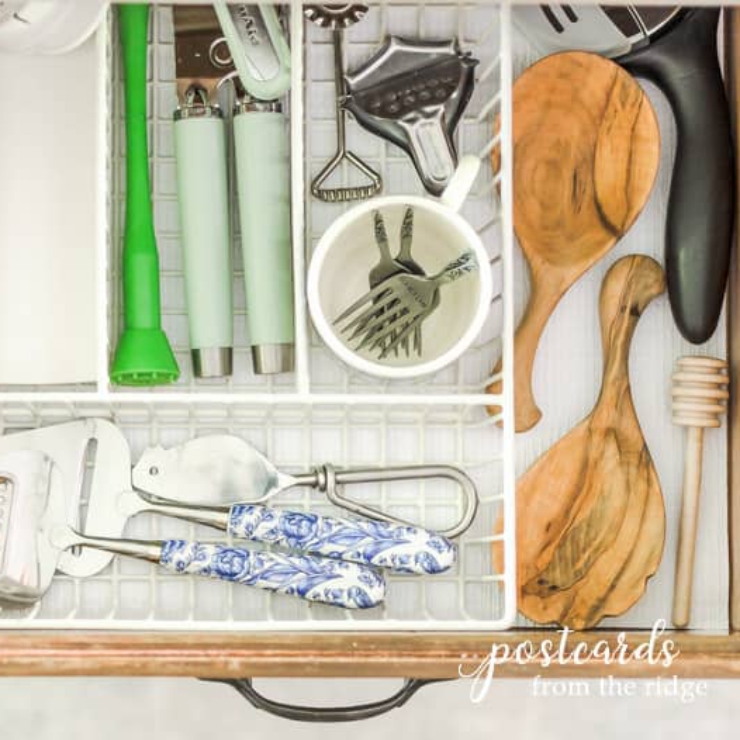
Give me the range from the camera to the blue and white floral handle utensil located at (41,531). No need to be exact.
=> About 84 centimeters.
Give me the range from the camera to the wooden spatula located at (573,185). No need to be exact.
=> About 87 centimeters.
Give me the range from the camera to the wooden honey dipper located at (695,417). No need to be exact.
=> About 86 centimeters.
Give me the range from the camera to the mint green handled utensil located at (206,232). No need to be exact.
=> About 83 centimeters.
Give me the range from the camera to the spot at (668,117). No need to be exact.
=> About 88 centimeters.
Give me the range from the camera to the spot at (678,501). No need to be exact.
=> About 87 centimeters.
